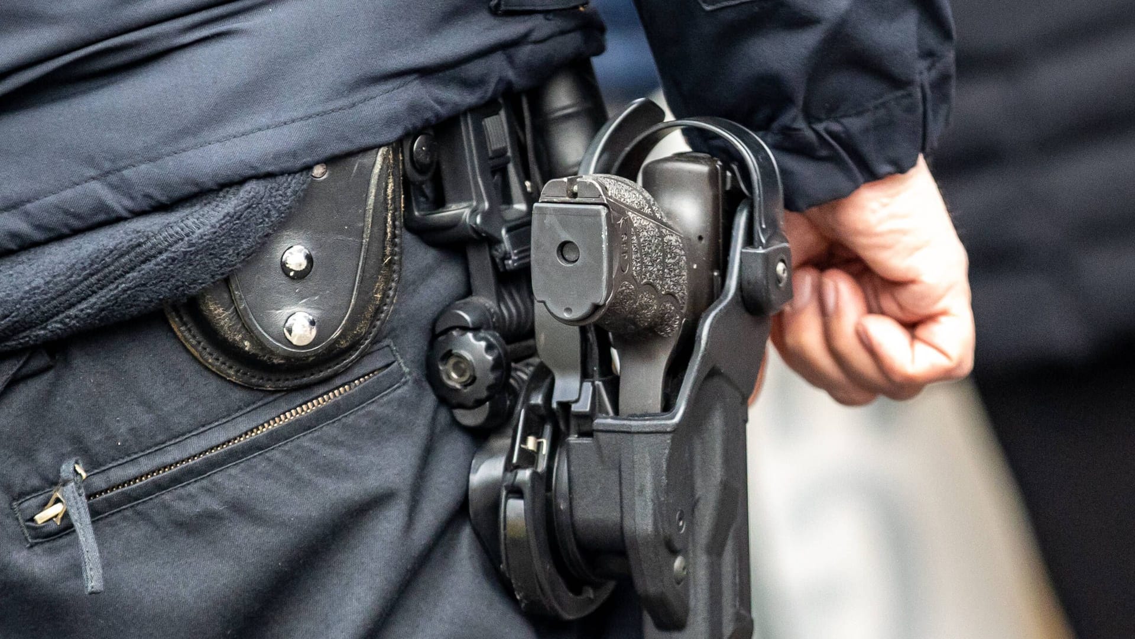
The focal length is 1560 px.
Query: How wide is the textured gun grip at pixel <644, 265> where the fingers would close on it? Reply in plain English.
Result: It measures about 2.7 centimetres.
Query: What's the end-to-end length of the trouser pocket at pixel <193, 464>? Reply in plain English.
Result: I'd put the trouser pocket at pixel <193, 464> at 15.8 centimetres.
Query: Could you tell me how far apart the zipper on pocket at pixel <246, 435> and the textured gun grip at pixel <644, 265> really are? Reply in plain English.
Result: Looks like 16.7 centimetres.
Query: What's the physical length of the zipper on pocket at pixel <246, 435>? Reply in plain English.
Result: That's around 15.0 centimetres.
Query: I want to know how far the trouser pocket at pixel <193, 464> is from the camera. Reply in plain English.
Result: Depth: 59.4 centimetres.
